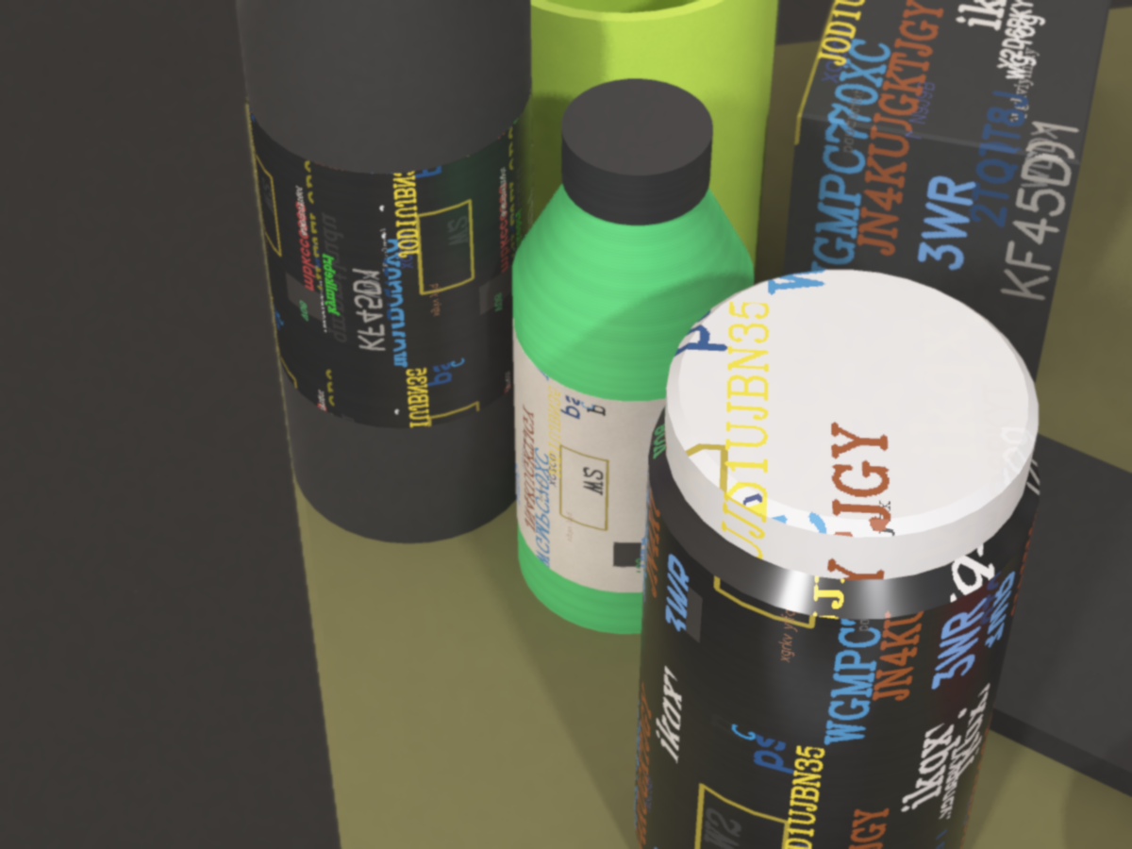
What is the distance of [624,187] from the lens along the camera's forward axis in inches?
18.10

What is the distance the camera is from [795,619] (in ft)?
1.32

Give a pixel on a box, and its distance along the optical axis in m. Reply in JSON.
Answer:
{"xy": [948, 149], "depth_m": 0.553}

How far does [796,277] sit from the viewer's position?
1.402 feet

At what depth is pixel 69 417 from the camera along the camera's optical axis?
184.0 cm

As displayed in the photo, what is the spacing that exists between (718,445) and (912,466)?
0.107 ft

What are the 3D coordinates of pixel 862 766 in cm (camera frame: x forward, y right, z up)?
(43.0, 5.4, -6.2)

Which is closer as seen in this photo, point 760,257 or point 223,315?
point 760,257

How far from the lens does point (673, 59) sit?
0.54 metres

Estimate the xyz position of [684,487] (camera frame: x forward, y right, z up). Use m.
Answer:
(0.407, 0.020, -0.011)

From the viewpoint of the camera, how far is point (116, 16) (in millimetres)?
2192

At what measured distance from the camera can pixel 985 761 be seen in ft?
1.71

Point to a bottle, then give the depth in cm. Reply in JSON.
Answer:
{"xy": [609, 336], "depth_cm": 47.8}

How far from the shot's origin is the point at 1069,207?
556mm

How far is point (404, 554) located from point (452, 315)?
7.4 centimetres

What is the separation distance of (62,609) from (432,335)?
125.0 centimetres

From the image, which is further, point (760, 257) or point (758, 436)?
point (760, 257)

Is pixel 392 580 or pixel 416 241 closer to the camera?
pixel 416 241

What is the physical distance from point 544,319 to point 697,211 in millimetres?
38
